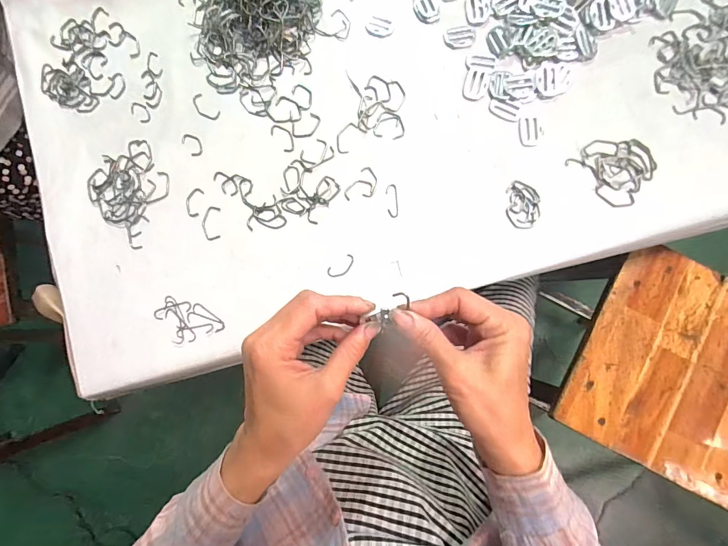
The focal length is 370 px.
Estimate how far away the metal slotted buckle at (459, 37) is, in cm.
40.7
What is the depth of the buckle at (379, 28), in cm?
41.5
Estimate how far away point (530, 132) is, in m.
0.395
